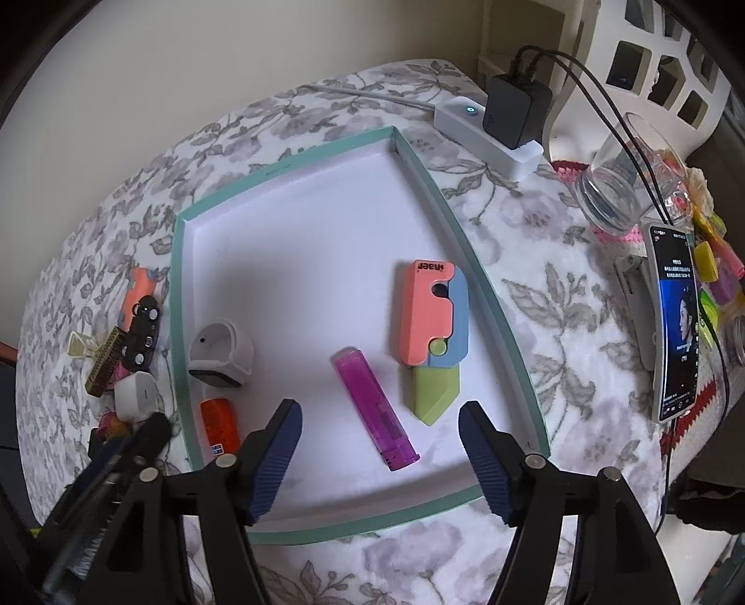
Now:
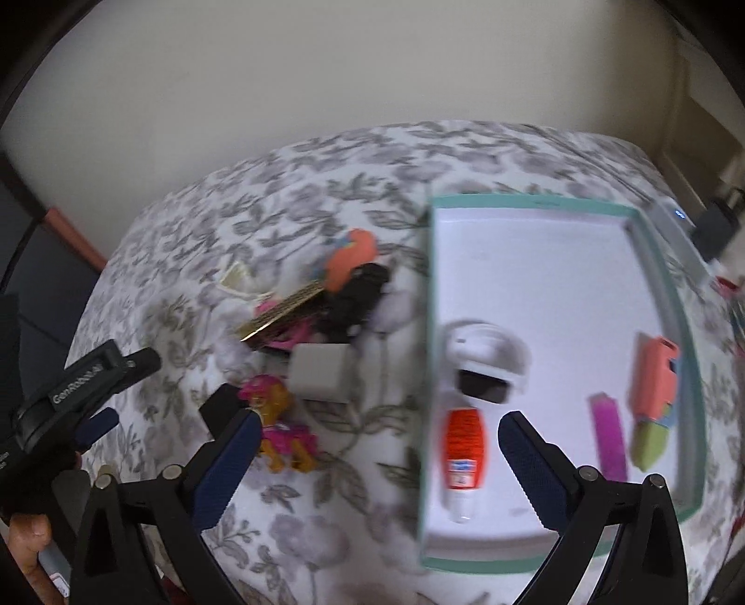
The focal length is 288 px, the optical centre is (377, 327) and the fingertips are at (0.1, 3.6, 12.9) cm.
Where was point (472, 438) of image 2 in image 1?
[216, 425]
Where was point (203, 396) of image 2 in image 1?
[89, 443]
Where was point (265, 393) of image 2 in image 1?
[108, 427]
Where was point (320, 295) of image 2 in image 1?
[120, 337]
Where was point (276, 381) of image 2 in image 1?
[112, 416]
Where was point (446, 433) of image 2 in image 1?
[205, 424]
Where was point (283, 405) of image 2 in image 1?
[121, 431]
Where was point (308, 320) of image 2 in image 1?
[124, 359]
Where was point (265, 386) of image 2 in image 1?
[106, 421]
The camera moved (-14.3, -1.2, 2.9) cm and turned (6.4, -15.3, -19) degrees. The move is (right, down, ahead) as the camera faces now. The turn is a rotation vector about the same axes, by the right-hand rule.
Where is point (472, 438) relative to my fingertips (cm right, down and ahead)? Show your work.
Match in image 1: (216, 425)
Lens distortion: too large to triangulate
Estimated depth: about 16.0 cm
Right of the camera: about 5.8 cm
Down from the camera: about 6.8 cm
From the fingertips = (right, down, depth) - fingertips = (5.8, 6.8, 16.0) - (0.1, 3.6, 12.9) = (5.7, 3.2, 3.1) cm
Between the fingers? no
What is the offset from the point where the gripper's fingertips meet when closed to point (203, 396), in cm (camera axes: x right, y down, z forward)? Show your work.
Match in image 1: (89, 443)
Lens distortion: too large to triangulate
Estimated depth: about 24.9 cm
Right of the camera: about -17.8 cm
Down from the camera: about 7.0 cm
From the fingertips = (right, down, depth) - fingertips = (-17.8, 7.0, 24.9) - (0.1, 3.6, 12.9) = (-17.9, 3.4, 12.0) cm
Between the fingers? no
